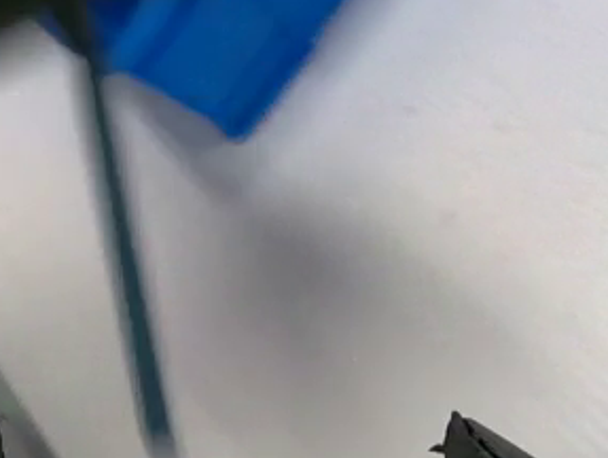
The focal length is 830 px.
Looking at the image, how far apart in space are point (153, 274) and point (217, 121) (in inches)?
3.13

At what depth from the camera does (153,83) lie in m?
0.321

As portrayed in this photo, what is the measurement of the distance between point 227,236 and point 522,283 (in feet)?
0.439

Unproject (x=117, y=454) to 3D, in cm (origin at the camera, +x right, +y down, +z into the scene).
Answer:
(-8.6, 10.4, 37.0)

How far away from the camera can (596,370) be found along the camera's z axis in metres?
0.269

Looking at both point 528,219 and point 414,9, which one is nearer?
point 528,219

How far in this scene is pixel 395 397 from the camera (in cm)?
30.3

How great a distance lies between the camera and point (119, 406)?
1.236ft

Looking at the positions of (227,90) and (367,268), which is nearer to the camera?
(367,268)

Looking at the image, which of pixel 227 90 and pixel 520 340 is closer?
pixel 520 340

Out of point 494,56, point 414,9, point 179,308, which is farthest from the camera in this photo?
point 179,308

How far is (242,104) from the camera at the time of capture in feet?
1.177

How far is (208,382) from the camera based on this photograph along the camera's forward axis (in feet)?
1.155

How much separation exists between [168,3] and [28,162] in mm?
196

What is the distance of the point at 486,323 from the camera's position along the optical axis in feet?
0.961

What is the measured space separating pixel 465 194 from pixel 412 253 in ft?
0.094

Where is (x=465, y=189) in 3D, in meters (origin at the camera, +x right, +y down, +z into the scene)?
(0.059, -0.014, 0.312)

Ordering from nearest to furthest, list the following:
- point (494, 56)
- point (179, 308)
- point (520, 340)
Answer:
point (520, 340)
point (494, 56)
point (179, 308)

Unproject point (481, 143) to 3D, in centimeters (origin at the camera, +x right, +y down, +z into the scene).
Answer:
(6.4, -3.0, 31.3)

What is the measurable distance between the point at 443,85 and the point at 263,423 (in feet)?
0.489

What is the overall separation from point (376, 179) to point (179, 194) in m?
0.103

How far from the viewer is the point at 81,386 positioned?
394 mm

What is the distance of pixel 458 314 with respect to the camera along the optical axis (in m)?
0.299
